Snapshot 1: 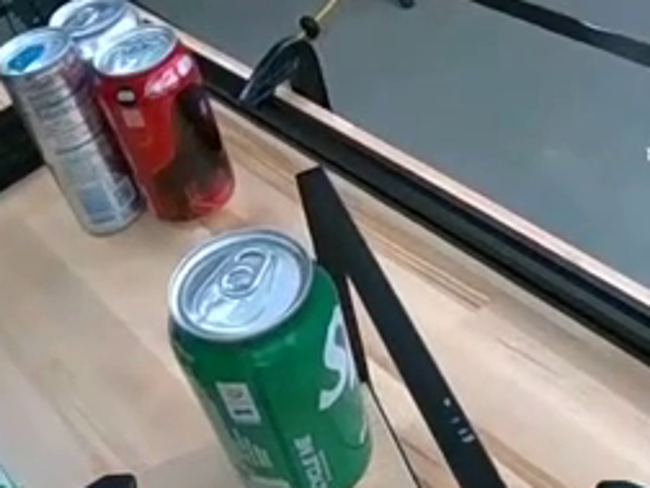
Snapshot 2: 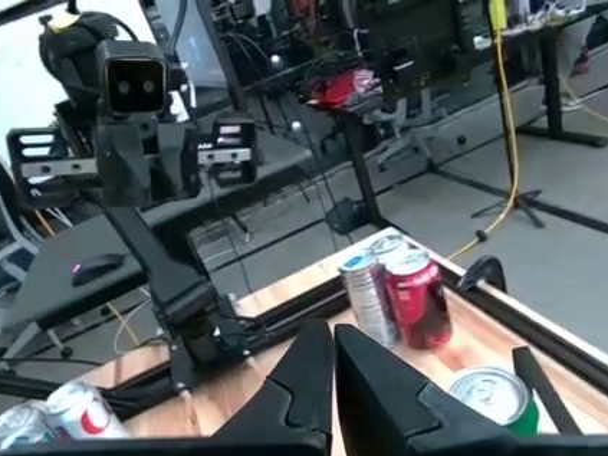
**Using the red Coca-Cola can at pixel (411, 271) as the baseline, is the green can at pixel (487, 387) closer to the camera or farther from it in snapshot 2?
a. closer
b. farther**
a. closer

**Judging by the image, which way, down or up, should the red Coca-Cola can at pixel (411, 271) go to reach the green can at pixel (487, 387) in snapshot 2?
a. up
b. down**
b. down

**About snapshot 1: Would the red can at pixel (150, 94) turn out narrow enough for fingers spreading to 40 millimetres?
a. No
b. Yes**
a. No

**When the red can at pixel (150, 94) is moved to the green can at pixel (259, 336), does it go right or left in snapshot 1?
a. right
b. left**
a. right

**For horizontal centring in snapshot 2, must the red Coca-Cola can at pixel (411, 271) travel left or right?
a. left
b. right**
a. left

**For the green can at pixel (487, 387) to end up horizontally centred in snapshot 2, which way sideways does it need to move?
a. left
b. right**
a. left

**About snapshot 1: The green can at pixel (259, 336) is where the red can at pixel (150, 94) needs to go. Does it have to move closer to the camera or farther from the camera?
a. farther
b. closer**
b. closer

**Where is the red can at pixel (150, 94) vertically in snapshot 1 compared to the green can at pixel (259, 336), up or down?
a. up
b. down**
a. up

